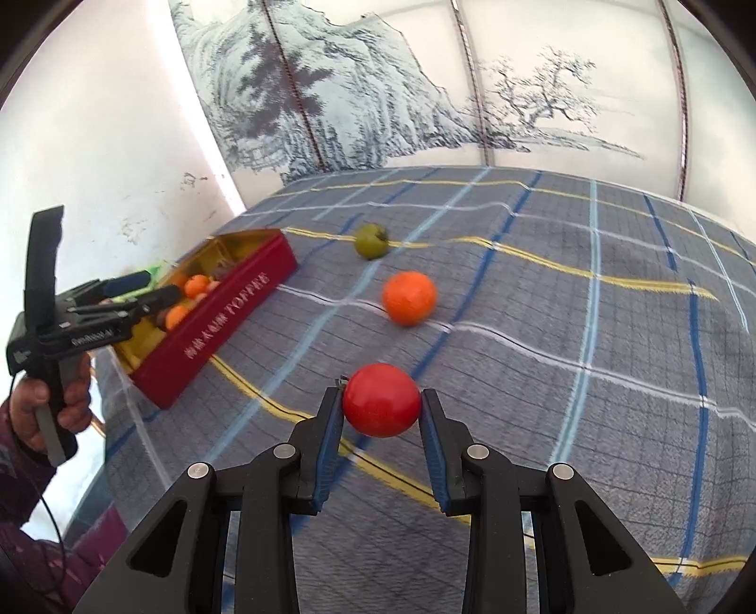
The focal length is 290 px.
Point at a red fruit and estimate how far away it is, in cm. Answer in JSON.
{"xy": [382, 404], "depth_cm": 10.3}
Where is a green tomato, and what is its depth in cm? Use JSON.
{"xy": [371, 239], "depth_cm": 28.9}
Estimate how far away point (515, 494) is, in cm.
5.5
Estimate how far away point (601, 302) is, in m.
0.19
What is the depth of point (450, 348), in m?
0.19
